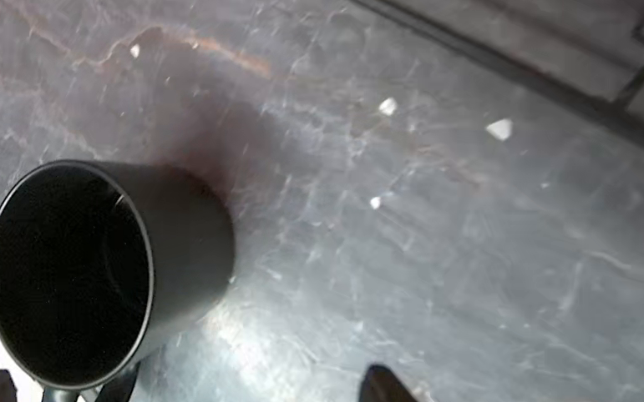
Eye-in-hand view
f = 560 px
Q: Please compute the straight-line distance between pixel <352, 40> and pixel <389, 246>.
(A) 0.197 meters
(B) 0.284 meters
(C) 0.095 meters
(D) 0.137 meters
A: C
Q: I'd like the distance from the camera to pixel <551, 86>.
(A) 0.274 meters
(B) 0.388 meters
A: A
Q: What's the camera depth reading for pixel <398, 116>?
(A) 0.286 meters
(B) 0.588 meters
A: A
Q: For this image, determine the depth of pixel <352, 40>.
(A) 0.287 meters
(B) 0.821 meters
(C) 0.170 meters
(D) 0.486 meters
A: A
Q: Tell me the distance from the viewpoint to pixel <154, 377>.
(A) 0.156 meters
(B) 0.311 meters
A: B
